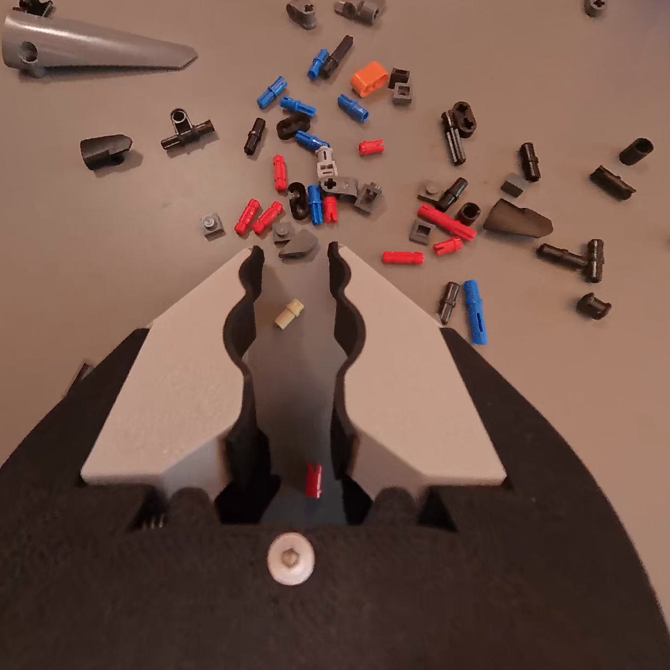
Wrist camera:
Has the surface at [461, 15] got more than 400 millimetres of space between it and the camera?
no

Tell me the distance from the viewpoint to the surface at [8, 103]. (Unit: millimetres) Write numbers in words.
one hundred fifty-eight millimetres

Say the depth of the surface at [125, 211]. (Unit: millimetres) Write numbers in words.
one hundred fifty-four millimetres

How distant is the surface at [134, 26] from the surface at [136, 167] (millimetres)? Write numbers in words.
eighty millimetres

